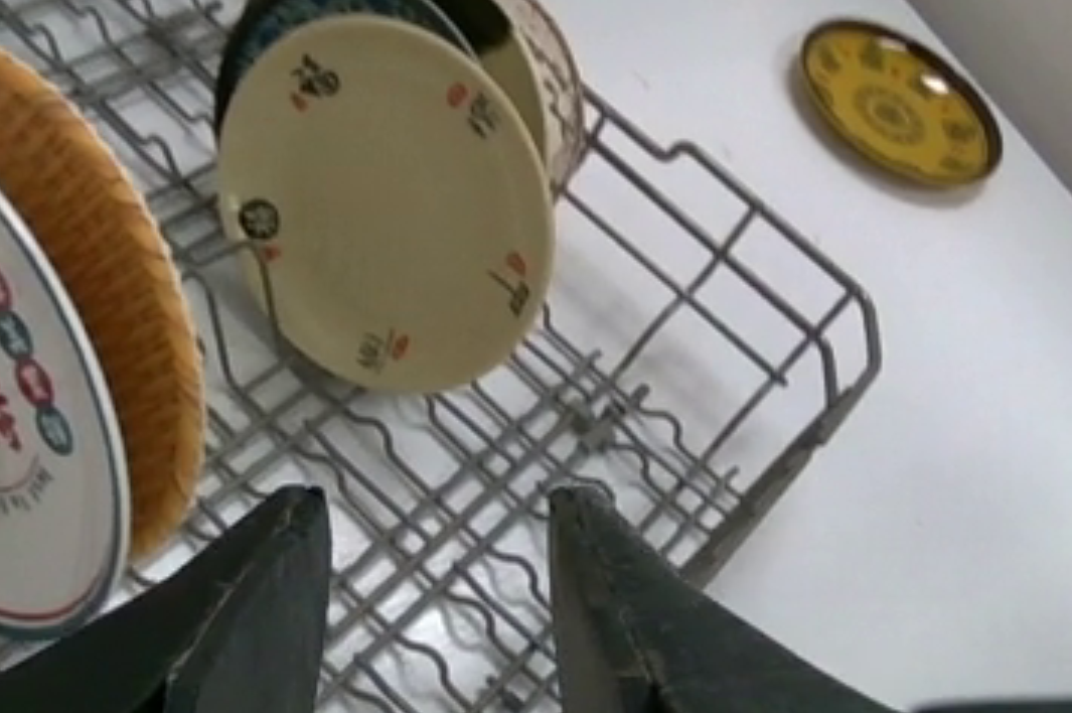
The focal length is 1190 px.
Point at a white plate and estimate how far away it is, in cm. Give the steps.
Location: (381, 176)
Edges: (299, 27), (473, 376)
Apparent size = √((473 - 299)² + (376 - 27)²) = 390 px
Real size ≈ 15.0 cm
Distance = focal length × real size / apparent size = 1190 × 15.0 / 390 = 45.8 cm
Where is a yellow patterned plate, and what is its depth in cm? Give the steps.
Location: (889, 95)
Edges: (819, 25), (973, 179)
Apparent size = √((973 - 819)² + (179 - 25)²) = 218 px
Real size ≈ 14.3 cm
Distance = focal length × real size / apparent size = 1190 × 14.3 / 218 = 78.1 cm
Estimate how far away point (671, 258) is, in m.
0.624
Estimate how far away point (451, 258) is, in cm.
46.3
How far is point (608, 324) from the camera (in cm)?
58.0
